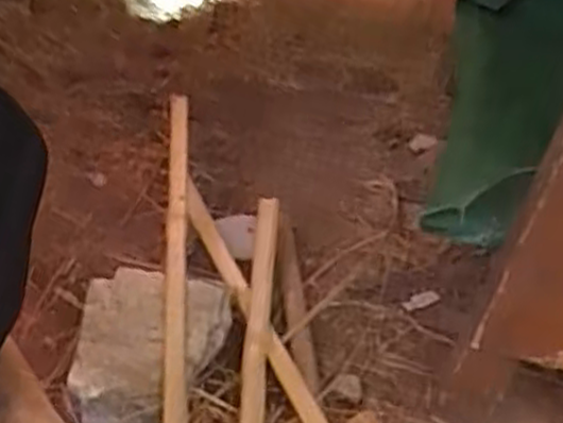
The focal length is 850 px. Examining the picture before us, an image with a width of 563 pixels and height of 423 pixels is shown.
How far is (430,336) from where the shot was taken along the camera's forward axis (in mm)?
1043

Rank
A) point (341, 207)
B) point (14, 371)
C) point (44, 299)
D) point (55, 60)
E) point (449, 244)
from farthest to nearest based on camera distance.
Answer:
1. point (55, 60)
2. point (341, 207)
3. point (449, 244)
4. point (44, 299)
5. point (14, 371)

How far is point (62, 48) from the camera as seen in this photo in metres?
1.475

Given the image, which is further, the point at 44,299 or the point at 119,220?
the point at 119,220

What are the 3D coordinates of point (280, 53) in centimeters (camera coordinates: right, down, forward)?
(-0.2, -28.0, 153.0)

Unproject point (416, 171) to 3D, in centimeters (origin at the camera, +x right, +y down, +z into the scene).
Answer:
(20.6, -6.0, 131.8)

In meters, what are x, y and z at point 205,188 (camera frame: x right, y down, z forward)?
(-0.116, -0.035, 1.289)

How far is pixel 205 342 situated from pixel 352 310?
0.744 feet

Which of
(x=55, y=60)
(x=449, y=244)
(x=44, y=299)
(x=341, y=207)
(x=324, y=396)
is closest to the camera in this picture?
(x=324, y=396)

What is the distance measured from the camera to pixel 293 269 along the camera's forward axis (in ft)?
3.637

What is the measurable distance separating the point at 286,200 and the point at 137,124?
28.1 centimetres

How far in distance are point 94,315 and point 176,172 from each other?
24.8 centimetres

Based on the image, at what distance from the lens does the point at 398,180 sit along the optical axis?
1332mm

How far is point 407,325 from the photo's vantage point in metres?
1.062

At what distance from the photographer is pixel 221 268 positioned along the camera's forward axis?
105.3cm

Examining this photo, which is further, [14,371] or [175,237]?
[175,237]

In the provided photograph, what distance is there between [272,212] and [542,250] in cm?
38.6

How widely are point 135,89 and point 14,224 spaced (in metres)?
1.000

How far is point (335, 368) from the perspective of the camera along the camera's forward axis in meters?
1.037

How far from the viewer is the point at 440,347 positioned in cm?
101.0

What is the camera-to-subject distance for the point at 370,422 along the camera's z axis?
34.74 inches

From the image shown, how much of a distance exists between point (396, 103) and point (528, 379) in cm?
60.4
